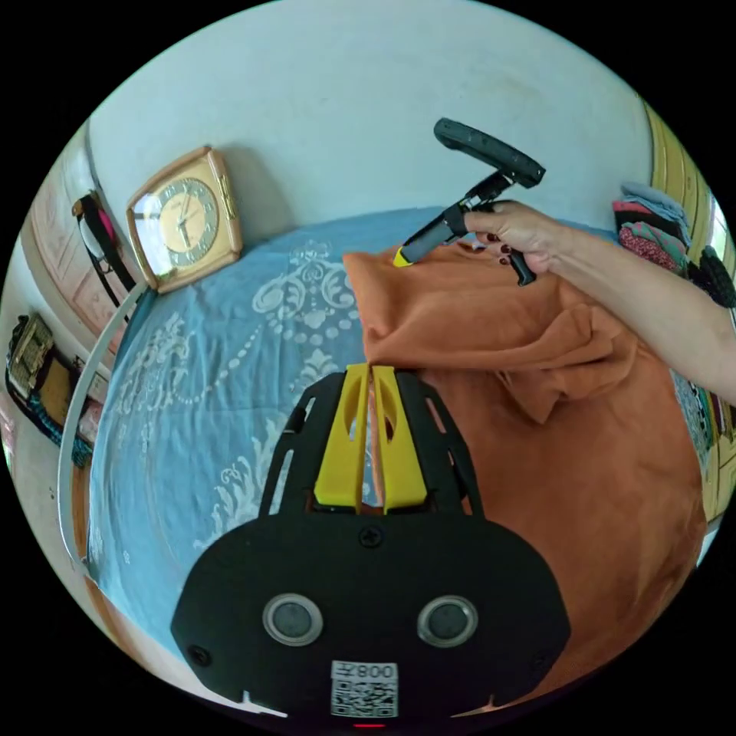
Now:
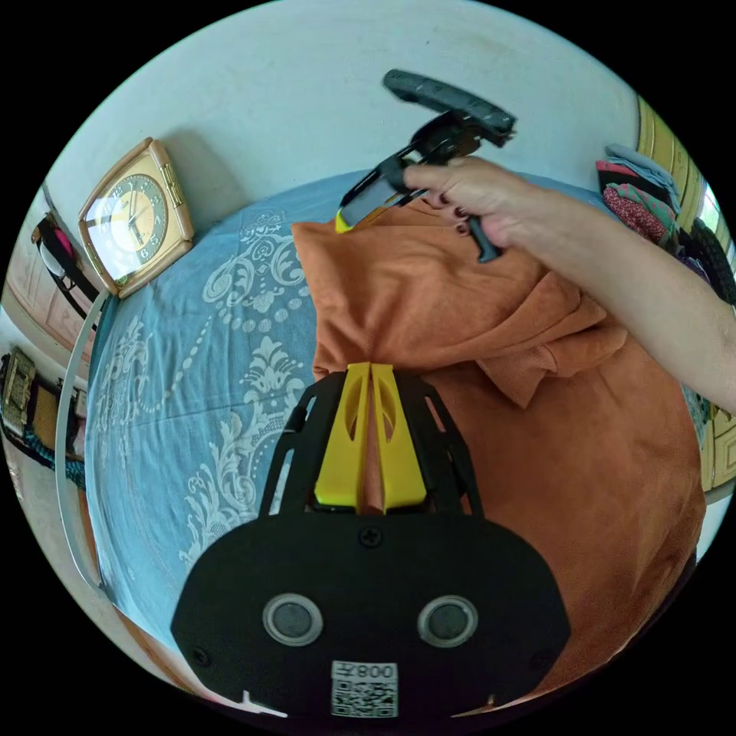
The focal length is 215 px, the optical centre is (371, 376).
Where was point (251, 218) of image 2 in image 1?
[299, 241]
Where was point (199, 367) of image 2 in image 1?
[248, 369]
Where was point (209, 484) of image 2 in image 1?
[246, 476]
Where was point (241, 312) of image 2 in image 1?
[293, 325]
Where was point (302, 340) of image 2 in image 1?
[352, 356]
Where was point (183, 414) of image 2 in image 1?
[225, 409]
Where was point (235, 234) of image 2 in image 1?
[284, 254]
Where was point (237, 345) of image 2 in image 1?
[288, 353]
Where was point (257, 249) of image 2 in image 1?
[307, 271]
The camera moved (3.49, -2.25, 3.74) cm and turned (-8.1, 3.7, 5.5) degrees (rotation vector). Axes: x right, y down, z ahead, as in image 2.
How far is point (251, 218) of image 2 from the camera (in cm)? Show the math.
Same point in image 1: (299, 241)
Lens distortion: too large to triangulate
Estimated depth ~ 42.2 cm
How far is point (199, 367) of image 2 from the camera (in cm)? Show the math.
Same point in image 1: (248, 369)
Lens distortion: too large to triangulate
Estimated depth ~ 26.6 cm
